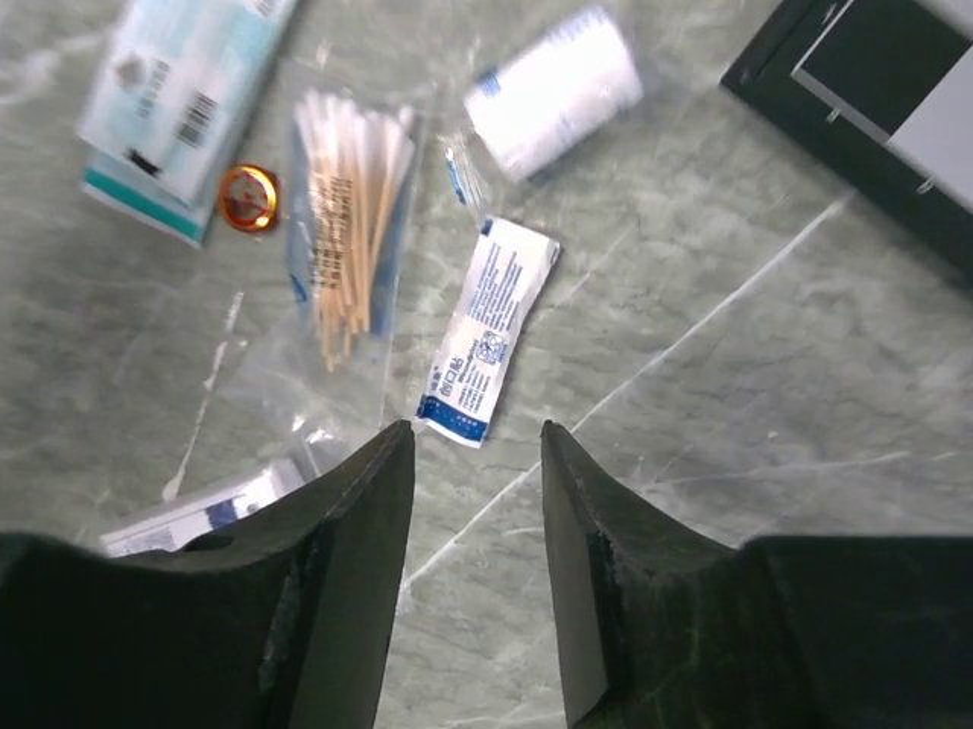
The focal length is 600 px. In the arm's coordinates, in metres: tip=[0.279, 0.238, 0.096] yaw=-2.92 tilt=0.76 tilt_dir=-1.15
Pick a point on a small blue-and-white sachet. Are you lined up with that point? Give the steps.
Small blue-and-white sachet: at (487, 334)
Where the gripper would land if lowered straight down: (525, 381)
Gap right in the picture ≈ -0.013 m
Gap up in the picture ≈ 0.018 m
Picture right, in the arm's axes = (cos(yaw), sin(yaw)) = (cos(-2.92), sin(-2.92)) = (-0.976, -0.220)
Picture up, in the arm's axes = (-sin(yaw), cos(yaw)) = (0.220, -0.976)
Move = gap right × picture right + gap up × picture up = -0.013 × (-0.976, -0.220) + 0.018 × (0.220, -0.976) = (0.017, -0.015) m
Target = tip + move = (0.279, 0.238) + (0.017, -0.015) = (0.296, 0.223) m
Length of the move = √(0.017² + (-0.015)²) = 0.023 m
Lined up (within 0.02 m)? 0.023 ≥ 0.02, so no
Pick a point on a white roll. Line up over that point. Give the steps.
White roll: at (555, 91)
Where the gripper would land if lowered straight down: (525, 381)
Gap right in the picture ≈ 0.013 m
Gap up in the picture ≈ 0.097 m
Picture right, in the arm's axes = (cos(yaw), sin(yaw)) = (cos(-2.92), sin(-2.92)) = (-0.976, -0.220)
Picture up, in the arm's axes = (-sin(yaw), cos(yaw)) = (0.220, -0.976)
Move = gap right × picture right + gap up × picture up = 0.013 × (-0.976, -0.220) + 0.097 × (0.220, -0.976) = (0.009, -0.098) m
Target = tip + move = (0.279, 0.238) + (0.009, -0.098) = (0.288, 0.140) m
Length of the move = √(0.009² + (-0.098)²) = 0.098 m
Lined up before the move (within 0.02 m)? 0.098 ≥ 0.02, so no
